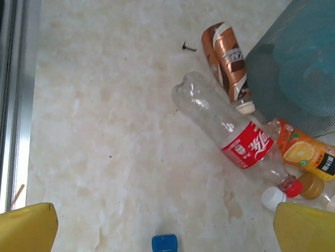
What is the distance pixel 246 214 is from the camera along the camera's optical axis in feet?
1.135

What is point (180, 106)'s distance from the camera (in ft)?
1.198

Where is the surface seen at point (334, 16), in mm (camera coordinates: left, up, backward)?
(-186, 122, -256)

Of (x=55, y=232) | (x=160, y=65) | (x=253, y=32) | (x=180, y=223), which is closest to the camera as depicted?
(x=55, y=232)

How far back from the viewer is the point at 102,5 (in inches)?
16.24

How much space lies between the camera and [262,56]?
0.375 meters

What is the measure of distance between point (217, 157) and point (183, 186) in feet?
0.247

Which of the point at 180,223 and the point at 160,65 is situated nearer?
the point at 180,223

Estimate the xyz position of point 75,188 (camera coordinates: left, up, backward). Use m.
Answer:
(0.116, -0.079, -0.287)

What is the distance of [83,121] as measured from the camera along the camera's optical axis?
0.322 m

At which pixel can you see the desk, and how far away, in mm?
(94, 101), 339 mm

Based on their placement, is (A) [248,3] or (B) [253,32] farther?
(A) [248,3]

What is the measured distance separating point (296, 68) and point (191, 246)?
0.918ft

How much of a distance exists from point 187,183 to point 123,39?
26.3 cm

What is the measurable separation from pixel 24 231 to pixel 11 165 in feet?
0.819

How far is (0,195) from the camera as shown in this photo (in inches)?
10.28

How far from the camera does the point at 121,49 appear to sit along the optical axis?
1.275ft

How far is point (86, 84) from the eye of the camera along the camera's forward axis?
1.133 ft

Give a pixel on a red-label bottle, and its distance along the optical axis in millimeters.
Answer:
(235,133), 329 millimeters
